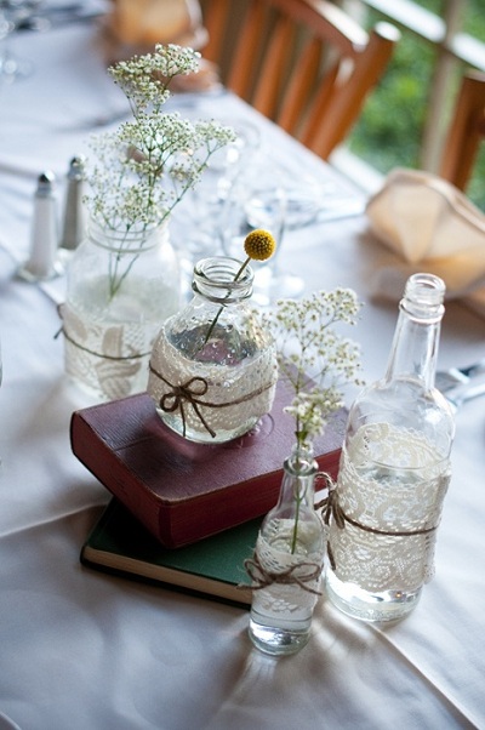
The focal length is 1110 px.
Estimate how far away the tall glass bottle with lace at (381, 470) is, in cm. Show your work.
Edge pixels: (431, 273), (365, 621)
Real span ≈ 30.2 cm
Apparent span = sqrt((431 - 365)^2 + (621 - 273)^2) = 354 px
Depth = focal length * real span / apparent span = 1110 * 30.2 / 354 = 94.7 cm
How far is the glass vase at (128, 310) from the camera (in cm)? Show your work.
Edge pixels: (118, 231), (112, 401)
Real span ≈ 18.4 cm
Apparent span = sqrt((118 - 112)^2 + (401 - 231)^2) = 170 px
Depth = focal length * real span / apparent span = 1110 * 18.4 / 170 = 120.1 cm
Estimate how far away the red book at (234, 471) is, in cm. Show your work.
Edge pixels: (94, 477), (346, 410)
Real span ≈ 24.2 cm
Apparent span = sqrt((346 - 94)^2 + (477 - 410)^2) = 261 px
Depth = focal length * real span / apparent span = 1110 * 24.2 / 261 = 102.9 cm
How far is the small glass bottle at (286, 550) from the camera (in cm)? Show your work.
Edge pixels: (305, 448), (270, 655)
Real span ≈ 16.9 cm
Apparent span = sqrt((305 - 270)^2 + (655 - 448)^2) = 210 px
Depth = focal length * real span / apparent span = 1110 * 16.9 / 210 = 89.3 cm
